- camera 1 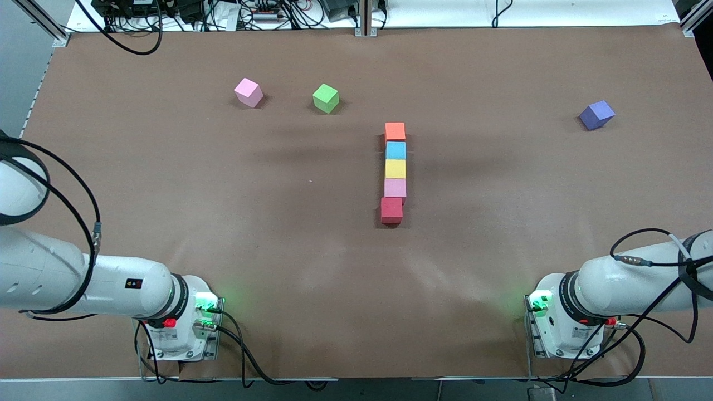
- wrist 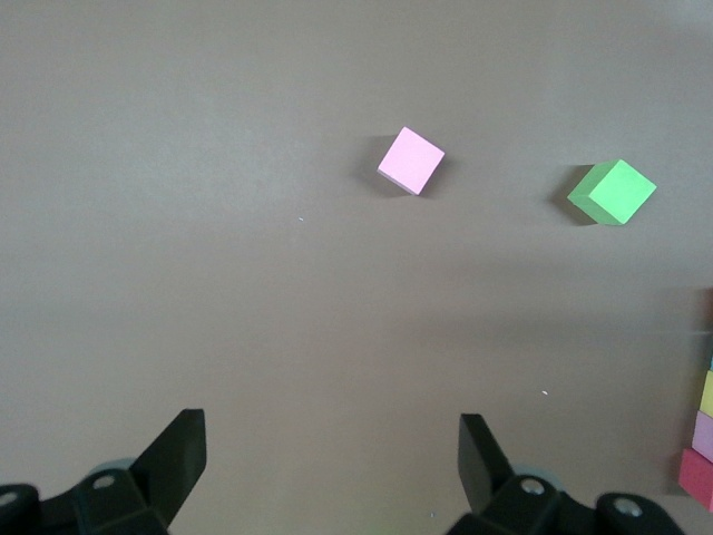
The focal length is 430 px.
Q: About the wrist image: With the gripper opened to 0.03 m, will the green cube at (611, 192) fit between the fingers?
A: No
